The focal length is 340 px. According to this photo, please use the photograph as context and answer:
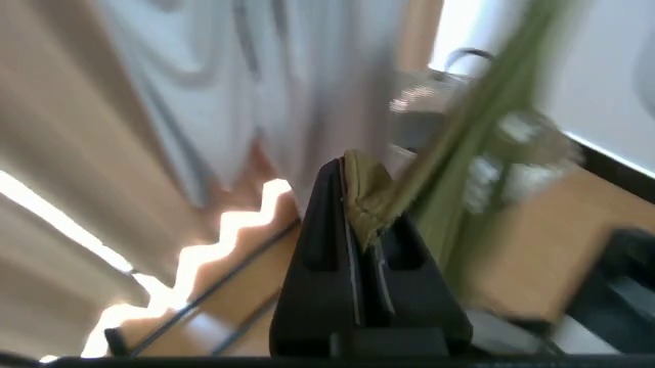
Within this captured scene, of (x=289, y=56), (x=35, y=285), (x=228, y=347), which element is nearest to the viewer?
(x=289, y=56)

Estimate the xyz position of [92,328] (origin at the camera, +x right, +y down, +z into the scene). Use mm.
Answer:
(-660, 416, 937)

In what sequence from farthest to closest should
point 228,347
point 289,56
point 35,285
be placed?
point 228,347
point 35,285
point 289,56

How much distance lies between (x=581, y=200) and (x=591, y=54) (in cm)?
48.5

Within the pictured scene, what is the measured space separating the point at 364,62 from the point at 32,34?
49.1 centimetres

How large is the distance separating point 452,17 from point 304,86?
3.435 ft

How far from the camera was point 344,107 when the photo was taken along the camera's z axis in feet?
1.829

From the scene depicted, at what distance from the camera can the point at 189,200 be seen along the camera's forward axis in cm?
87.9

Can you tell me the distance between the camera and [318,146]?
2.198 ft

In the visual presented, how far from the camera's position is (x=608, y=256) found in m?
0.529

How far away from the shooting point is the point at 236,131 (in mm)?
673

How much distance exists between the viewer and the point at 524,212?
1150 millimetres

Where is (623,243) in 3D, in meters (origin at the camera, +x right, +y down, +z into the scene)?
(0.471, 0.098, 0.525)

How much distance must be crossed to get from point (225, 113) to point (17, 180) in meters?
0.372

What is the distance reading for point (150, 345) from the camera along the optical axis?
0.963 meters

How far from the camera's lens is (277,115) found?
0.616 metres

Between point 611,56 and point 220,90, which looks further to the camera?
point 611,56

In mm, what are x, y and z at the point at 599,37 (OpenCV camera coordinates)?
(826, -438, 1007)

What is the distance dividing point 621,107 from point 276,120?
114.0 cm

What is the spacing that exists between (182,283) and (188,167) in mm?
448

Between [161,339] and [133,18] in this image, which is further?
[161,339]

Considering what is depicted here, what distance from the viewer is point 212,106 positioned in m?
0.655

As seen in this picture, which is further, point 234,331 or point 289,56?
point 234,331
